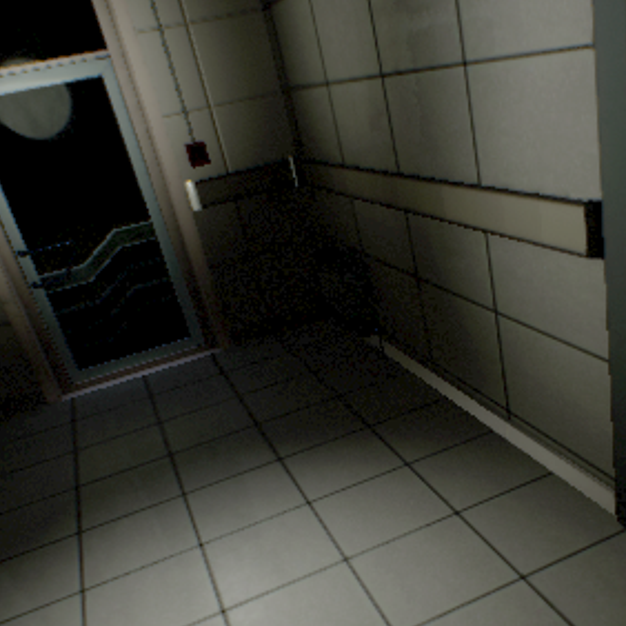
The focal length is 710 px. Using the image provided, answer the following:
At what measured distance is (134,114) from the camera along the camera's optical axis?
5135mm

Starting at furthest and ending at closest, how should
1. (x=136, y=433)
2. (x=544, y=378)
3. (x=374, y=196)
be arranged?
(x=136, y=433) > (x=374, y=196) > (x=544, y=378)

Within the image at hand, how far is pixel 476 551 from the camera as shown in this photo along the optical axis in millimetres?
2528

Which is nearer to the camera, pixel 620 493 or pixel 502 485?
pixel 620 493

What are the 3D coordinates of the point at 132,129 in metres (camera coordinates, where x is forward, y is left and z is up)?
(5.18, 1.15, 1.15)

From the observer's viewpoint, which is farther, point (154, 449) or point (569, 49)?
point (154, 449)

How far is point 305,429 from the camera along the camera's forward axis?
388 centimetres

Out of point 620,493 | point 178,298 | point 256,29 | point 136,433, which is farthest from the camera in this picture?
point 178,298

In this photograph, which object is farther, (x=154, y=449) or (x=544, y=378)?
(x=154, y=449)

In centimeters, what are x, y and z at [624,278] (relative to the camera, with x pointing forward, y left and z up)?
(212, -96, 10)

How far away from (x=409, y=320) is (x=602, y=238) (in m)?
1.97

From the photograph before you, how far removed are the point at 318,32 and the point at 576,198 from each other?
2.34 metres

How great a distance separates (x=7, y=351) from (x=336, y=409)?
2.42 metres

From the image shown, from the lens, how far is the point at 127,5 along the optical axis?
192 inches

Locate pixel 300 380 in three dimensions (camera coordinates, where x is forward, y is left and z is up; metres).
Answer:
(4.56, 0.06, -0.46)

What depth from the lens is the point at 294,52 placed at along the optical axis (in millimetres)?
4732

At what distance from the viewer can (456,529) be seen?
2.69 m

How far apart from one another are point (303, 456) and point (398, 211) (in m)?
1.37

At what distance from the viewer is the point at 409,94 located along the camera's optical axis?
131 inches

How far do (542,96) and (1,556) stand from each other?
3026mm

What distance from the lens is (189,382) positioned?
4986mm

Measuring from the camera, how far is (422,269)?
373 centimetres

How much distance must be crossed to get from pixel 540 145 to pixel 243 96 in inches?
122
